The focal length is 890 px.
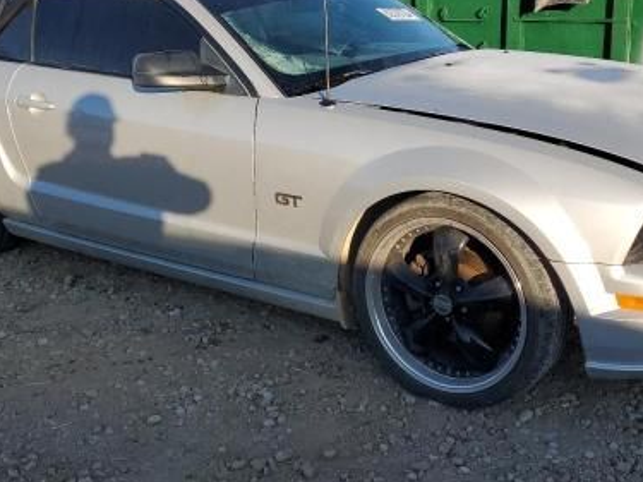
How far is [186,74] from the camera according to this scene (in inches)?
138

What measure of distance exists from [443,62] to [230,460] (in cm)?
197

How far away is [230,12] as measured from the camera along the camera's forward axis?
3782mm

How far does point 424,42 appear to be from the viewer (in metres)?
4.25

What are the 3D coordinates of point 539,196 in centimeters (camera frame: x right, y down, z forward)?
(70, -14, 286)

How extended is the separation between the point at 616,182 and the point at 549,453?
0.94m

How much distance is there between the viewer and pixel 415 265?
333 centimetres

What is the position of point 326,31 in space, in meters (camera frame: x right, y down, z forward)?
(0.02, -0.89, 3.72)

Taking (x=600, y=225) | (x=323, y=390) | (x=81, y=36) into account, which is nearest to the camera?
(x=600, y=225)

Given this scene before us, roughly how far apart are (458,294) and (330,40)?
1.35 m

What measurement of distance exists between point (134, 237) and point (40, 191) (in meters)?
0.66

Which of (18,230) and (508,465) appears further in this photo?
(18,230)

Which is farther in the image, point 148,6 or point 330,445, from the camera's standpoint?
point 148,6

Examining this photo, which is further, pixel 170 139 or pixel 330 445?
pixel 170 139

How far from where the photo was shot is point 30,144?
431 centimetres

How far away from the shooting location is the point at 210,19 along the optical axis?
3.72m

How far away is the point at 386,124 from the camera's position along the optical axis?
3.21 m

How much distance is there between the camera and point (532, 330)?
3008 mm

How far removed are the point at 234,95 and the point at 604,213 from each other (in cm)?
157

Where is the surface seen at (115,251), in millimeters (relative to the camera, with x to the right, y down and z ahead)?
(-955, 45, 4170)

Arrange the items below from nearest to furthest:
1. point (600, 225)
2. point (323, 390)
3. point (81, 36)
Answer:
1. point (600, 225)
2. point (323, 390)
3. point (81, 36)

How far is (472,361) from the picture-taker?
329 cm

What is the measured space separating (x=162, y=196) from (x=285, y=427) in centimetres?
117
